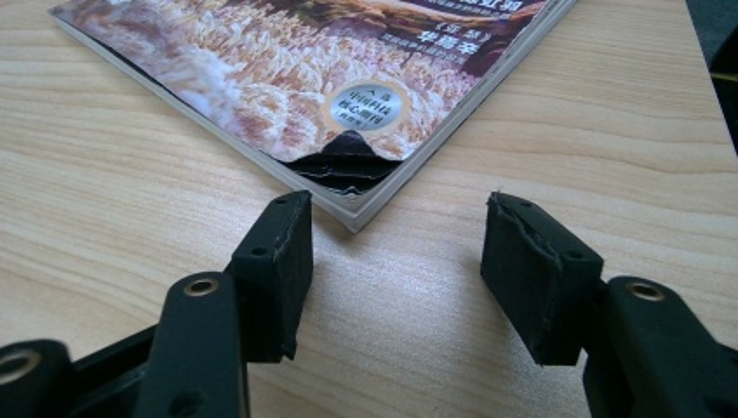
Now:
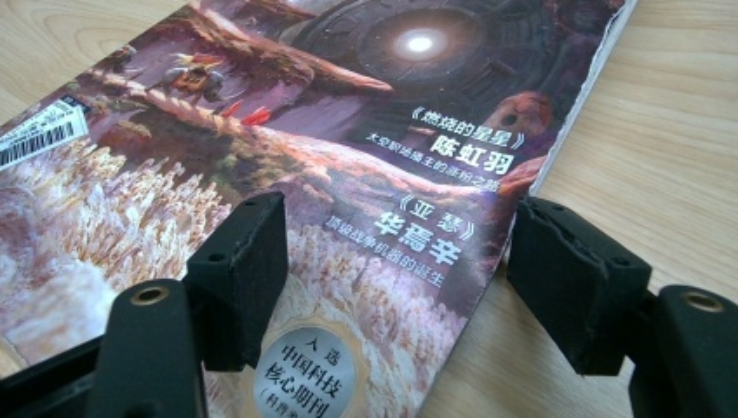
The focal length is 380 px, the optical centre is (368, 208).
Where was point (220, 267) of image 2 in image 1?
on the gripper
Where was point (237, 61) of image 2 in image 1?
out of view
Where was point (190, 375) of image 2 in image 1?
on the gripper
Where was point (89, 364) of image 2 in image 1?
on the gripper
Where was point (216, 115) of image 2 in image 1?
out of view
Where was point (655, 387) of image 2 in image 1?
on the gripper
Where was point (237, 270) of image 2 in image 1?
on the gripper
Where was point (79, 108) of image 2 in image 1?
out of view
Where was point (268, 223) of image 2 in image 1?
on the gripper
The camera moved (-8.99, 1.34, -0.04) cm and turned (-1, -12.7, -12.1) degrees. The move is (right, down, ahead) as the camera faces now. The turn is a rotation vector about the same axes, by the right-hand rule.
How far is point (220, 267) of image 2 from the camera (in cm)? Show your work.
Match in image 1: it moves with the camera, so can't triangulate
Estimated depth ≈ 6.3 cm
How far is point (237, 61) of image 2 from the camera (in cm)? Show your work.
Match in image 1: out of view, so can't triangulate
Estimated depth ≈ 16.3 cm
